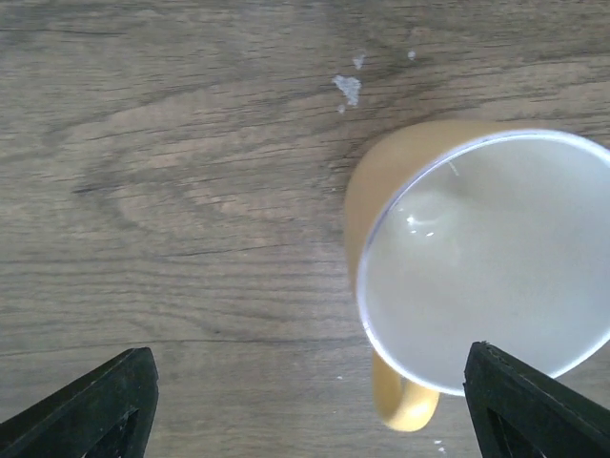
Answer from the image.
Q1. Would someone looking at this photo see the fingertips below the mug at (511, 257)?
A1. Yes.

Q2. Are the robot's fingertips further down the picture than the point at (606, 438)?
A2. No.

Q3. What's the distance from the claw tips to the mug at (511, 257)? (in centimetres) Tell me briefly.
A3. Roughly 10.2 cm.

